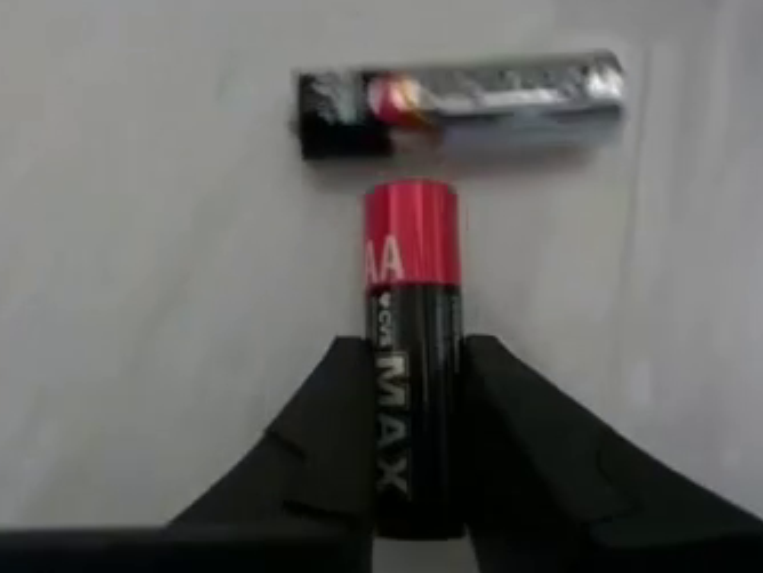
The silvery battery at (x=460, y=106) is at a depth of 4.1in.
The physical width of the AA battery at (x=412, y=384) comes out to 0.5in.
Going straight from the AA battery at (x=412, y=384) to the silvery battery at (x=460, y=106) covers 1.5in.
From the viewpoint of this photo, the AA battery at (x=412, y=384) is 3.7in away.
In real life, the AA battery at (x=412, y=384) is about 1.8in long.
